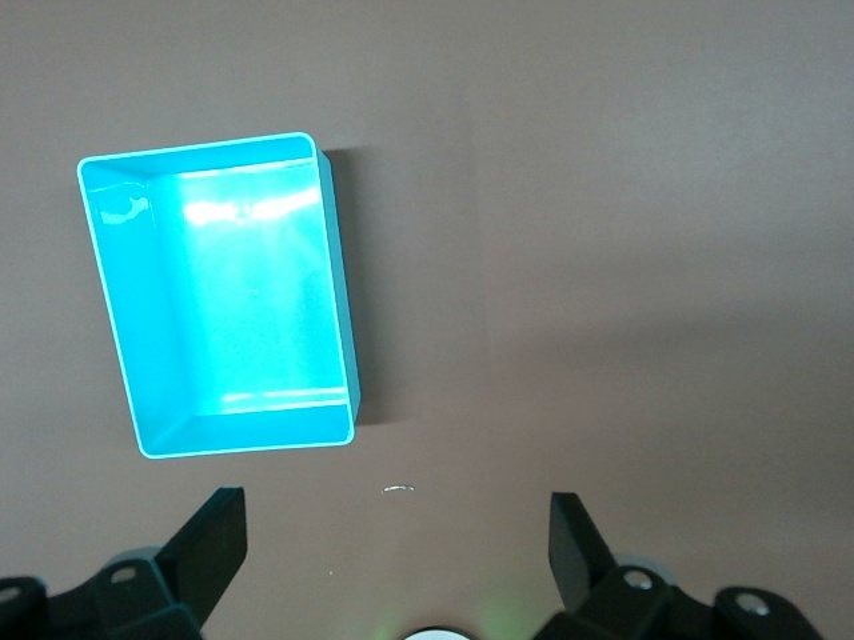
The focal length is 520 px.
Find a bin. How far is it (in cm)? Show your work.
Pixel: (112, 267)
Opposite edges: (201, 145), (241, 451)
Apparent span = √((241 − 201)² + (451 − 145)²) = 309 px
Real span ≈ 32.3 cm
Depth = focal length × real span ÷ apparent span = 520 × 32.3 ÷ 309 = 54.4 cm
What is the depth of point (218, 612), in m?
0.720
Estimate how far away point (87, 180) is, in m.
0.525
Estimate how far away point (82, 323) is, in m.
0.643
